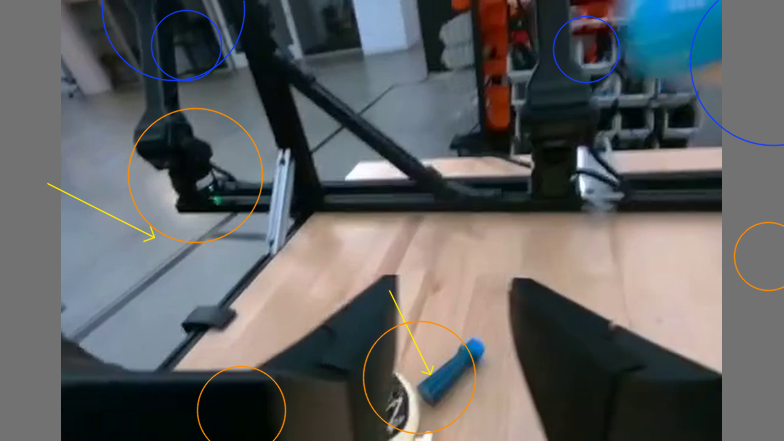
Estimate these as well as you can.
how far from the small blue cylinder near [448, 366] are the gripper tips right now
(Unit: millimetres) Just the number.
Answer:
230
